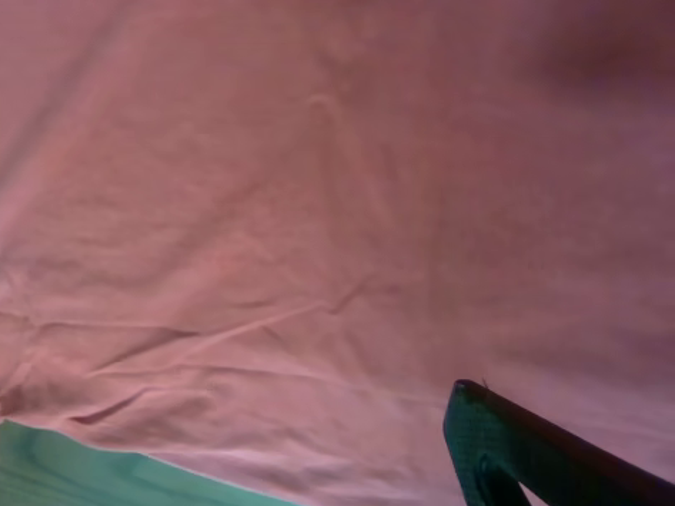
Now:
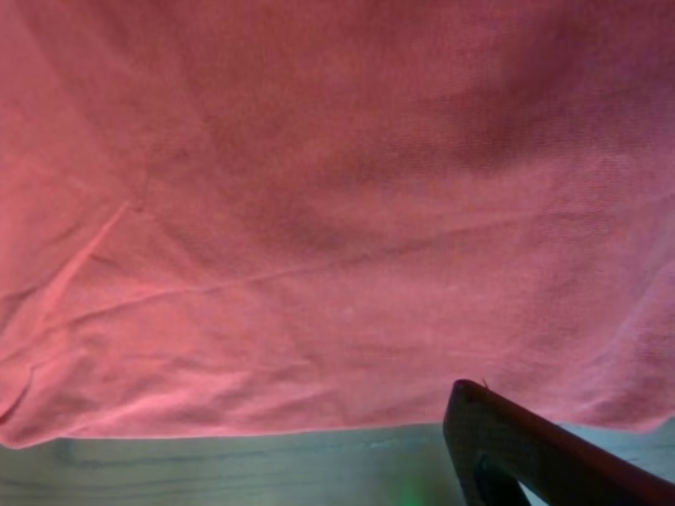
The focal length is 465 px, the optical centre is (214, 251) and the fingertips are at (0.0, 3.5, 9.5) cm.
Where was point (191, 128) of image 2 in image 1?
[413, 275]
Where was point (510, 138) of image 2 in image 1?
out of view
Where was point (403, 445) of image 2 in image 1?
out of view
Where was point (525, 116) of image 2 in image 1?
out of view
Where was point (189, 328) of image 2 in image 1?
[317, 410]
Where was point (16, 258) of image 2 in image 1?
[192, 305]
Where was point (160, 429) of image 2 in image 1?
[237, 478]
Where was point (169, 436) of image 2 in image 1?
[242, 487]
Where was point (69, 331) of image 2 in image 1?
[202, 373]
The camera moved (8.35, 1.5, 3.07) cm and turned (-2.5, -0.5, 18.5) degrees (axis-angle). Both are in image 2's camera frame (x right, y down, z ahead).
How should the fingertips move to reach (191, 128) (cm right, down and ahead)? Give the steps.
In image 1: (413, 275)
Lens distortion: small
Corrected for the turn = (413, 275) rotated by (2.5, 0.5, -18.5) degrees = (412, 190)
Shift in x = 412 - 191 = 221 px
Pixels from centre = 412 - 214 = 198 px
Depth = (focal length × move right - pixels from centre × move ahead) / shift = (465 × 8.35 - 198 × 3.07) / 221 = (3882.75 - 607.86) / 221 = 3274.89 / 221 = 14.8 cm
Right of the camera = (x - centre x) × depth / focal length = (191 - 214) × 14.8 / 465 = -0.7 cm
Down from the camera = (y - centre y) × depth / focal length = (128 - 251) × 14.8 / 465 = -3.9 cm
From the fingertips = (right, down, depth) - fingertips = (-0.7, -3.9, 14.8) - (0.0, 3.5, 9.5) = (-0.7, -7.4, 5.3) cm
Between the fingers? no
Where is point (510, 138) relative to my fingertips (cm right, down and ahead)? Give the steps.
In image 1: out of view, so can't triangulate
Depth by eye ≈ 12.5 cm
Right of the camera ≈ 8.1 cm
Down from the camera ≈ -3.1 cm
From the fingertips = (right, down, depth) - fingertips = (8.1, -3.1, 12.5) - (0.0, 3.5, 9.5) = (8.1, -6.6, 3.0) cm
Between the fingers? no
